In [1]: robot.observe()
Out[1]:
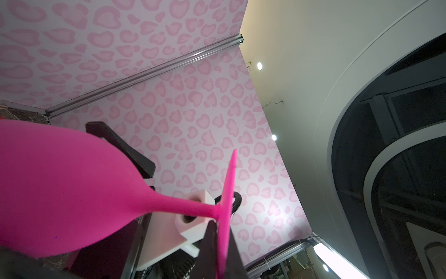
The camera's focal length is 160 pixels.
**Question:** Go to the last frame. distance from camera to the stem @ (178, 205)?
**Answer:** 3.9 inches

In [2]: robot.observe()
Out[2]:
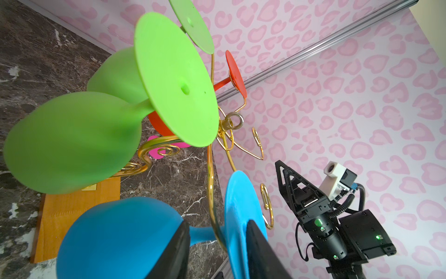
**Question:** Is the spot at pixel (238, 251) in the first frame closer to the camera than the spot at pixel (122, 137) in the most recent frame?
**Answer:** yes

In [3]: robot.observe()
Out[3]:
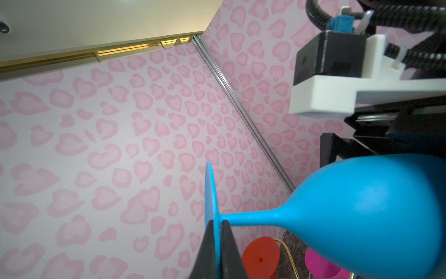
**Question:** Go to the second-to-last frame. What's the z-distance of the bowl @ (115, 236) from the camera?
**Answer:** 4.8 inches

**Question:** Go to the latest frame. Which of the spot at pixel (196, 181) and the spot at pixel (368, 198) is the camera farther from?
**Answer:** the spot at pixel (196, 181)

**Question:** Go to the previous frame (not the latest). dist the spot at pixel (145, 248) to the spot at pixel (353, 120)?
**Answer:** 32.9 inches

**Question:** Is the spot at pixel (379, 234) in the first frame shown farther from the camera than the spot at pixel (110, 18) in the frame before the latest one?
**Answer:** yes

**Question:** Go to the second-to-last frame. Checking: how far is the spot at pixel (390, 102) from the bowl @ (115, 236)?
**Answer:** 36.1 inches

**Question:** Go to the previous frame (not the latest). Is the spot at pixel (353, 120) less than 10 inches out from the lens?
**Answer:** no

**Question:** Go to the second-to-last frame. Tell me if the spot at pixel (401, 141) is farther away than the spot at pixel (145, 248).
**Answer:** yes

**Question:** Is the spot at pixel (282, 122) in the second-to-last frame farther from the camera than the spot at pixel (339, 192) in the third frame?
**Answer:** yes

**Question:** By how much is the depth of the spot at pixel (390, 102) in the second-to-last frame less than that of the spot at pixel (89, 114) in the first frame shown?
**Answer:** 5.3 inches

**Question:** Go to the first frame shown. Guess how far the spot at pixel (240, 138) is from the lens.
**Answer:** 32.1 inches

